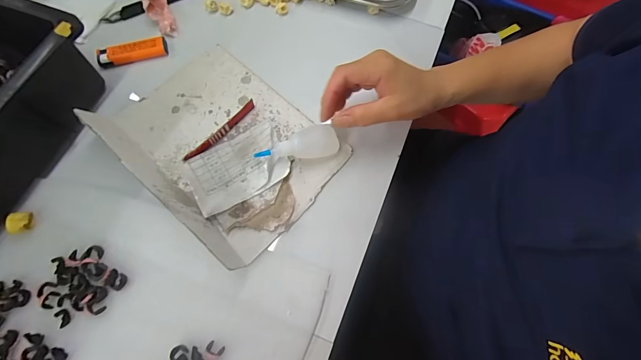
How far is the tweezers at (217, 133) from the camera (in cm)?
37.8
